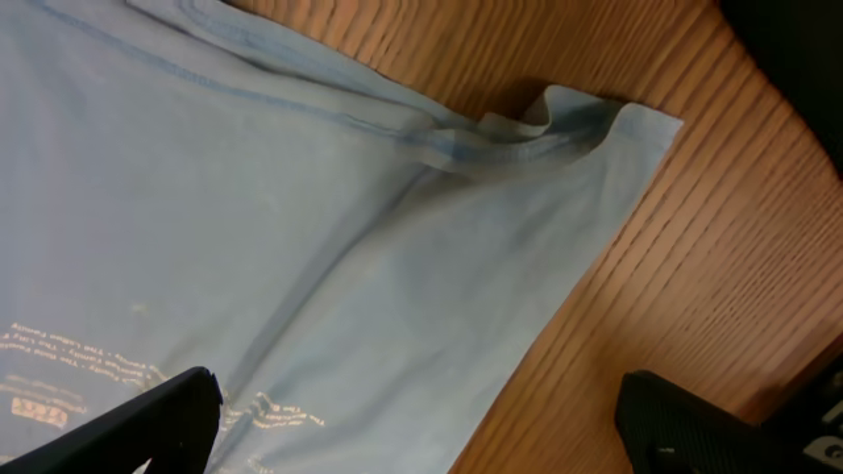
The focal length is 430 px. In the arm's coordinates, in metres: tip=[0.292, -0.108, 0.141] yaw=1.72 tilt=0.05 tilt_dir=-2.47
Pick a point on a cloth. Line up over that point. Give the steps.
Cloth: pixel (277, 228)
Spot straight below the gripper: (425, 196)
Error right in the image ≈ -0.085 m
Error up in the image ≈ -0.021 m
Image right, in the arm's axes = (cos(yaw), sin(yaw)) = (cos(1.72), sin(1.72)) = (-0.149, 0.989)
Image up, in the arm's axes = (-sin(yaw), cos(yaw)) = (-0.989, -0.149)
Move = error right × image right + error up × image up = -0.085 × (-0.149, 0.989) + (-0.021) × (-0.989, -0.149) = (0.033, -0.081) m
New position = tip + move = (0.292, -0.108) + (0.033, -0.081) = (0.325, -0.189) m
Length of the move = √(0.033² + (-0.081)²) = 0.087 m
Lined up already (within 0.02 m)? 0.087 ≥ 0.02, so no
